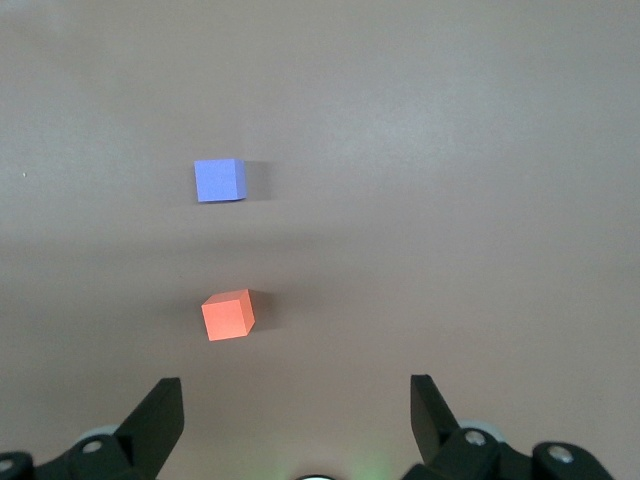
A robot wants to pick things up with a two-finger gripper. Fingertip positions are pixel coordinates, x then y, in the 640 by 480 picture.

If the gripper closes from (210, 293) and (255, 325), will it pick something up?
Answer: Yes

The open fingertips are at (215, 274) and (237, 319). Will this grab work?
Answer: No

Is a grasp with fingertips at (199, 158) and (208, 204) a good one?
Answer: Yes

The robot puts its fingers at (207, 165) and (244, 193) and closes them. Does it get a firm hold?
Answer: No

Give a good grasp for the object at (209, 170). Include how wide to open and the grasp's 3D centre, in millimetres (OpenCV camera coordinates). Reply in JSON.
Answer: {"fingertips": [[220, 156], [229, 203]], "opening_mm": 72, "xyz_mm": [-149, -94, 594]}

